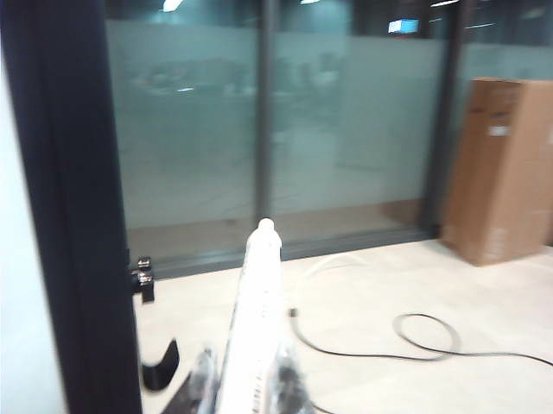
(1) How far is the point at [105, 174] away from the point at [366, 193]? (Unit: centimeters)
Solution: Roughly 218.1 centimeters.
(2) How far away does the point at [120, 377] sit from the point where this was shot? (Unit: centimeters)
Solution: Roughly 19.1 centimeters.
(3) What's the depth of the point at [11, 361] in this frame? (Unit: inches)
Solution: Roughly 7.2 inches.
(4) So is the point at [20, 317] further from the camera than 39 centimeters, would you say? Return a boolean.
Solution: False
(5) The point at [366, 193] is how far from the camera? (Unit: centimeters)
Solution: Roughly 226.2 centimeters.
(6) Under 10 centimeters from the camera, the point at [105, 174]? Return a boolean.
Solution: False
